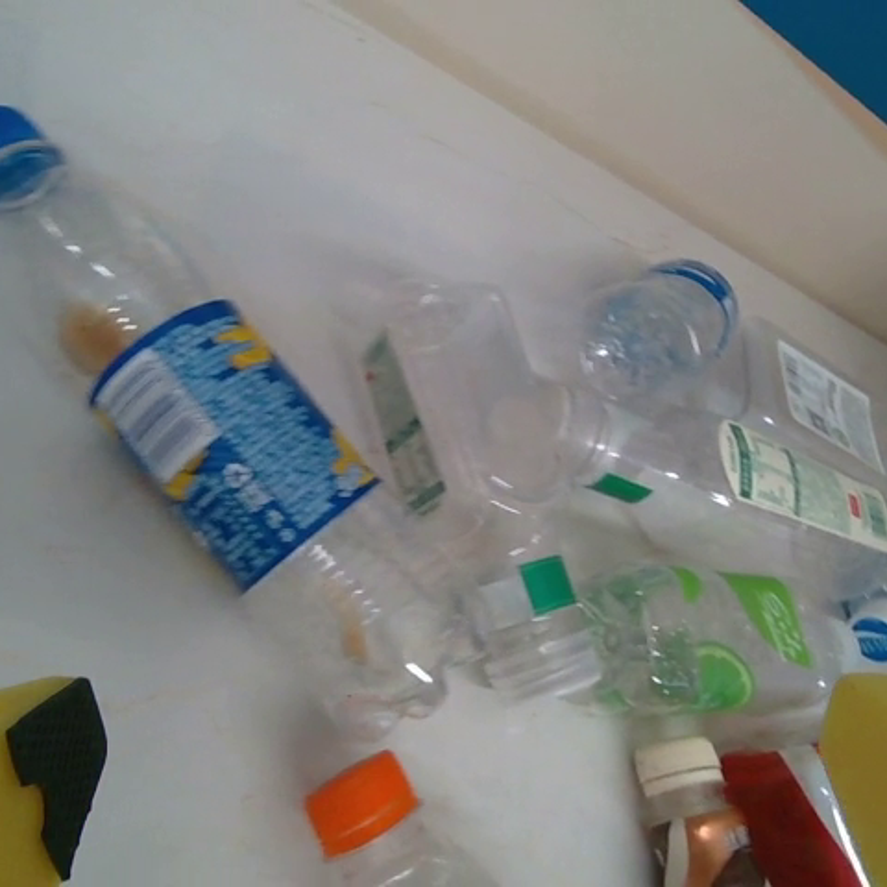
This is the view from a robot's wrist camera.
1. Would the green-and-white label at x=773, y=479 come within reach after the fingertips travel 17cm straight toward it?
no
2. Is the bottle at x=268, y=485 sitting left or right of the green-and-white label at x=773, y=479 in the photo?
left
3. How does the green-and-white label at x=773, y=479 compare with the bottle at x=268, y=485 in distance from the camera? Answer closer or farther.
farther
